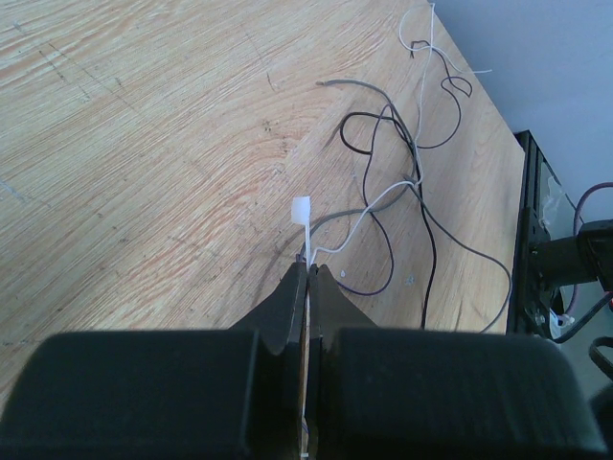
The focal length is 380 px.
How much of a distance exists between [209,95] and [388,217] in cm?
18.6

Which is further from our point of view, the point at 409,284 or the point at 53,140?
the point at 409,284

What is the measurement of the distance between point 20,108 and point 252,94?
5.77 inches

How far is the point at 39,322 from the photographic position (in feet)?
0.527

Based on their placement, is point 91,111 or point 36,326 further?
point 91,111

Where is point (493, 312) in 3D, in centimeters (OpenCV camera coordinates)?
(21.2, 9.3, 42.4)

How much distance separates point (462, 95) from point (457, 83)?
0.059ft

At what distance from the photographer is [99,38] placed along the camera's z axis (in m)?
0.214

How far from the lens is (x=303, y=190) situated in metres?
0.285

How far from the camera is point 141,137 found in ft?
0.703

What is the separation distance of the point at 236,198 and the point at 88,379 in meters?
0.217

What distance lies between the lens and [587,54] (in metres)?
0.588

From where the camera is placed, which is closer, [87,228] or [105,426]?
[105,426]

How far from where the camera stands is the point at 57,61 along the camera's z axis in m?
0.196

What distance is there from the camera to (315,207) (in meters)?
0.288

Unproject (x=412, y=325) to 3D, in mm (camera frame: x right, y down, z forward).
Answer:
(91, 81, 323)

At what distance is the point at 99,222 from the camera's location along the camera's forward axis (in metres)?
0.187
